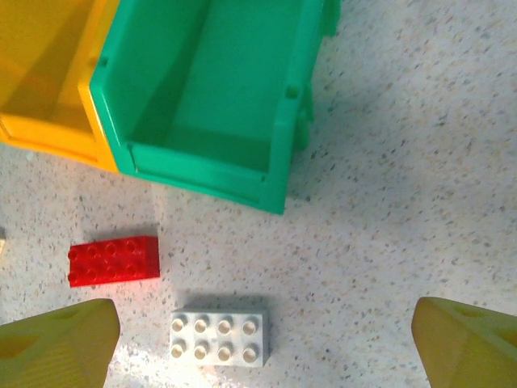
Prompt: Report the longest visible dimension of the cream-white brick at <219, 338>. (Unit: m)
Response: approx. 0.064 m

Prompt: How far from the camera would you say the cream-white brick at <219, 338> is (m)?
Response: approx. 0.200 m

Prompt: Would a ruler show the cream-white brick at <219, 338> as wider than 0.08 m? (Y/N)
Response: N

